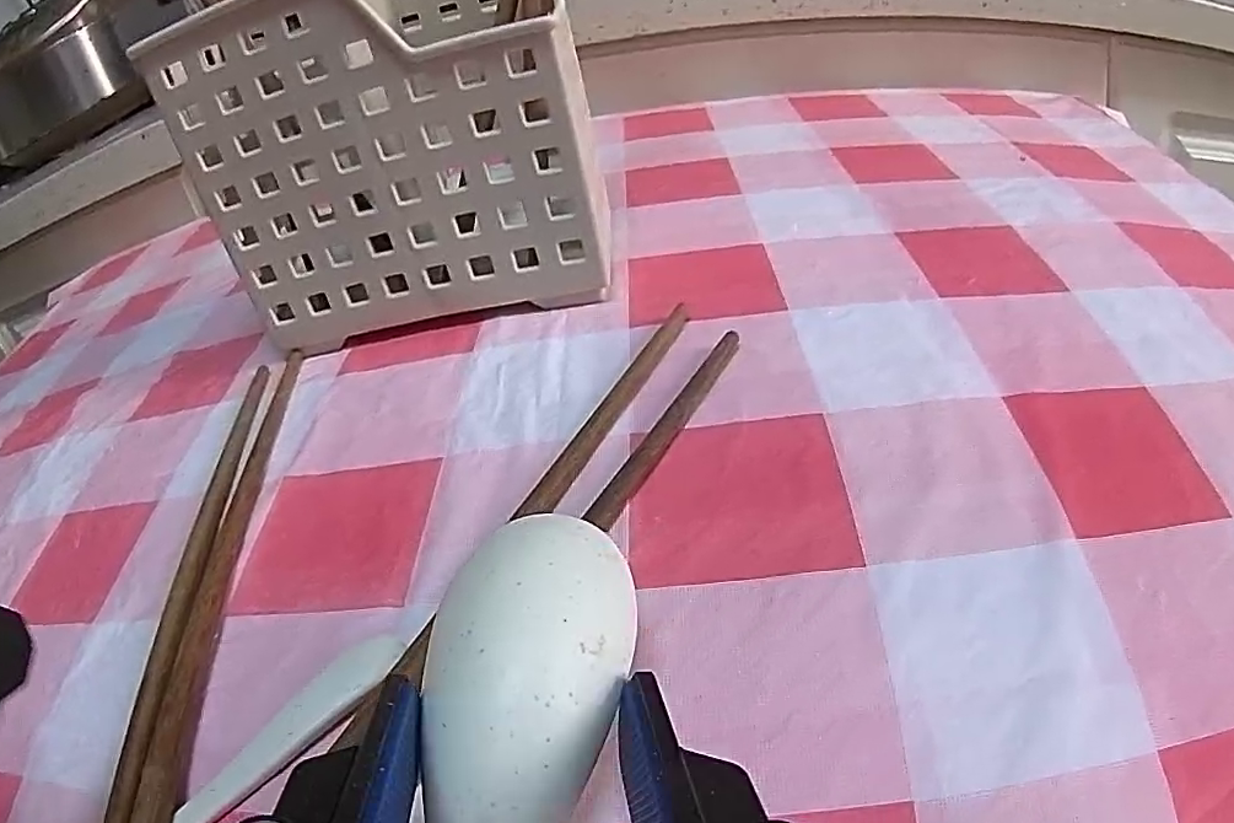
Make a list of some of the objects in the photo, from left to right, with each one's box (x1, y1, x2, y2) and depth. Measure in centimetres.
- brown wooden chopstick: [334, 303, 688, 748]; 20.0 cm
- brown wooden chopstick: [583, 332, 739, 531]; 19.1 cm

